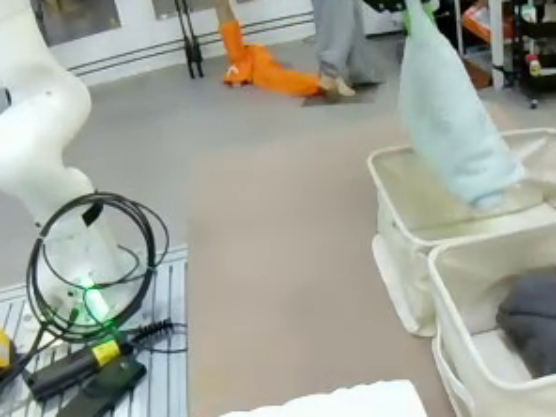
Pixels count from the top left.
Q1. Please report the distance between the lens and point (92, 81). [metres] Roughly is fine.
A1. ~4.6 m

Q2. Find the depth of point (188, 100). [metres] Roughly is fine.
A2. ~4.0 m

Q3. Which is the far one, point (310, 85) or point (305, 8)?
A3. point (305, 8)

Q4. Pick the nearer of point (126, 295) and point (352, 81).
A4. point (126, 295)

